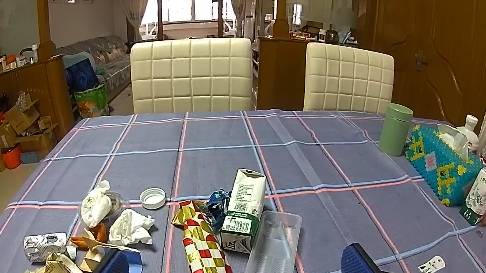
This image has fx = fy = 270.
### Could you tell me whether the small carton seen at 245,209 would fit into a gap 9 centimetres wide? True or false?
true

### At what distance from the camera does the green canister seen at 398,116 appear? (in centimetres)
49.3 centimetres

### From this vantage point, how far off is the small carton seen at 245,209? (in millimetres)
310 millimetres

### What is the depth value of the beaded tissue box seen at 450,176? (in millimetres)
368 millimetres

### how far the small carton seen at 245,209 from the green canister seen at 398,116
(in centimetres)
42.7 centimetres

